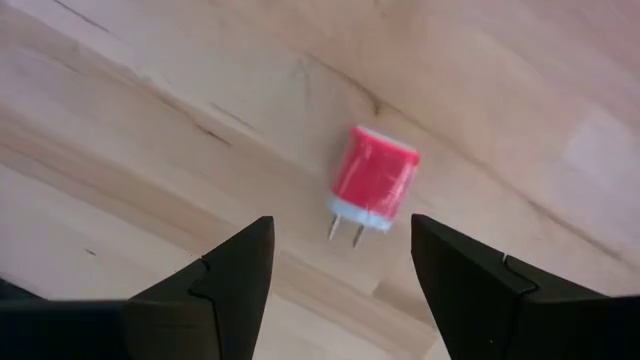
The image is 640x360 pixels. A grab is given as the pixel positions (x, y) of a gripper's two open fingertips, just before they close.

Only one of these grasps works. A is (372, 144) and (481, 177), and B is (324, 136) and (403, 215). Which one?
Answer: B

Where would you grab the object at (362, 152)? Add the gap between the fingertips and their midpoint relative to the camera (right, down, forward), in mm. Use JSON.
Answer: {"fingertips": [[315, 151], [421, 190]], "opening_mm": 54, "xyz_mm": [24, -3, 154]}

